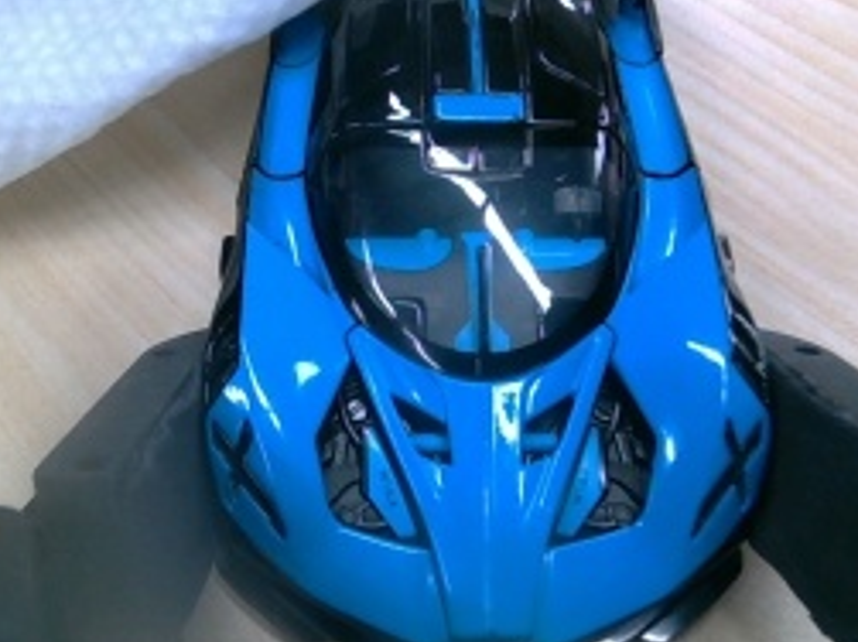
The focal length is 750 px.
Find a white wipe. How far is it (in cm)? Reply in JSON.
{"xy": [70, 15], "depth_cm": 12.2}
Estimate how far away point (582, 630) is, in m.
0.070
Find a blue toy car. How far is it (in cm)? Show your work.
Position in the image: (487, 384)
Edges: (217, 307), (743, 307)
Size in the image = 743 - 217 = 526 px
True size ≈ 5.7 cm
Depth = focal length × true size / size in the image = 750 × 5.7 / 526 = 8.1 cm
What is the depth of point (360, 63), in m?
0.089
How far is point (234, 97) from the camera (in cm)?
14.4
